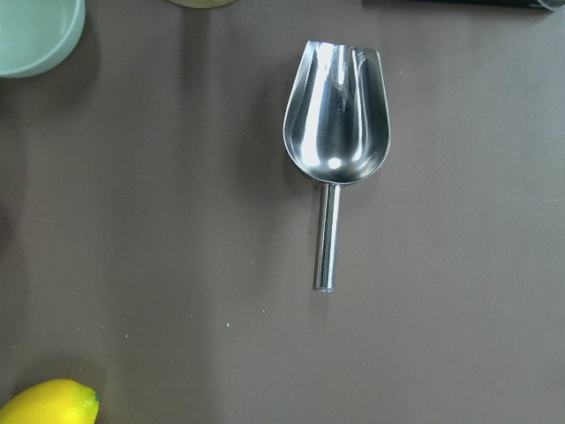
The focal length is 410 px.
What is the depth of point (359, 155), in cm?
37.0
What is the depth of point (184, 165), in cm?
39.4
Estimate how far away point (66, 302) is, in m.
0.387
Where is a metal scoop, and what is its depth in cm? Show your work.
Pixel: (335, 124)
Endpoints: (313, 286), (350, 46)
Size in the image = sqrt((350 - 313)^2 + (286 - 46)^2) = 243 px
Actual size: about 22.8 cm
Depth = focal length * actual size / size in the image = 410 * 22.8 / 243 = 38.5 cm
